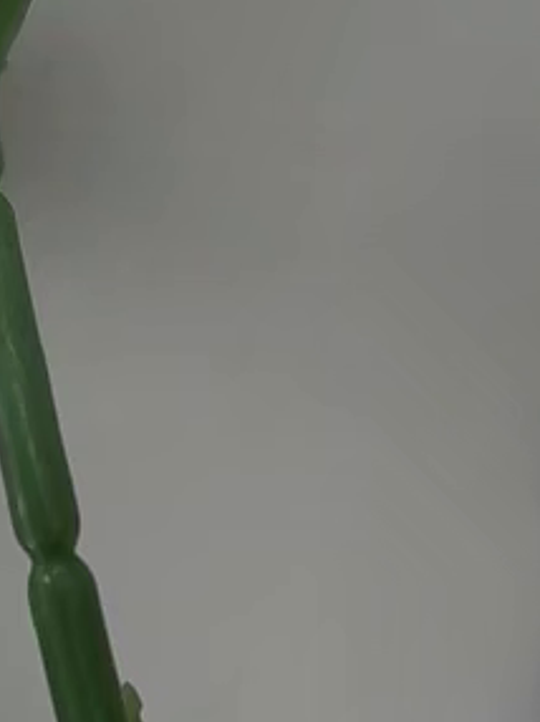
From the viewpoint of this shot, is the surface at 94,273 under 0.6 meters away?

yes

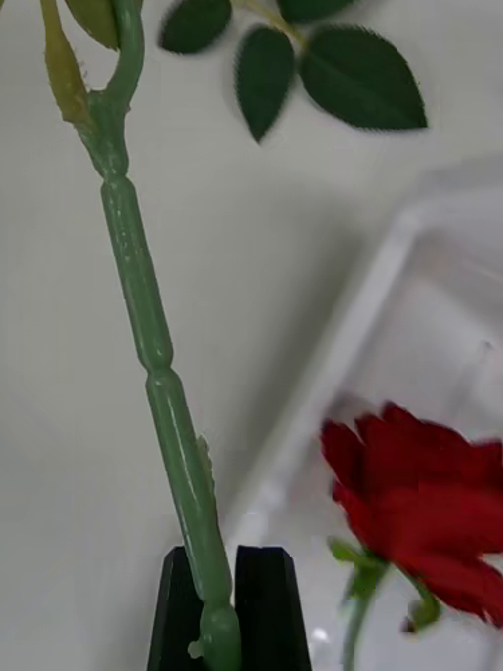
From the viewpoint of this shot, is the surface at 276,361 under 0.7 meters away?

yes

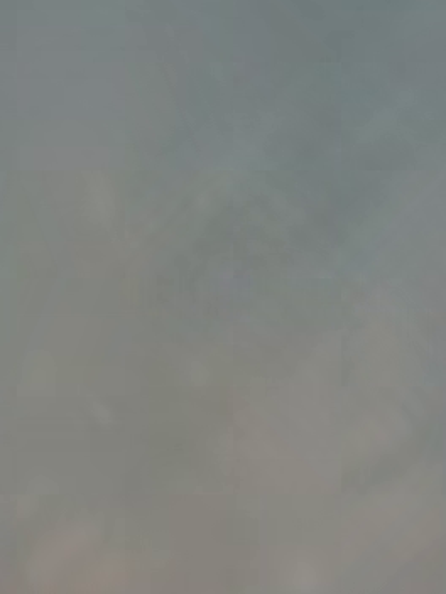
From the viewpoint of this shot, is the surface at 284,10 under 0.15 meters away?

no

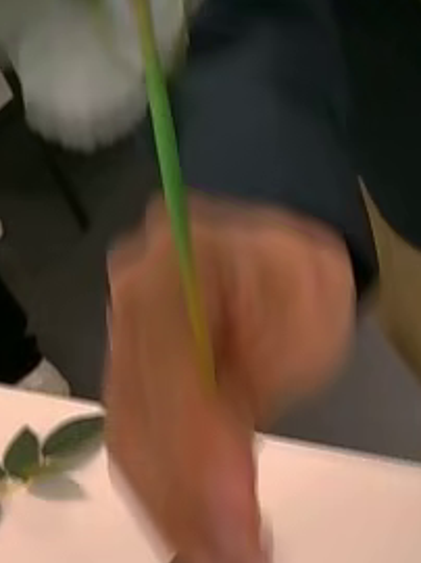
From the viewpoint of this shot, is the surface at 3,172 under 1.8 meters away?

no

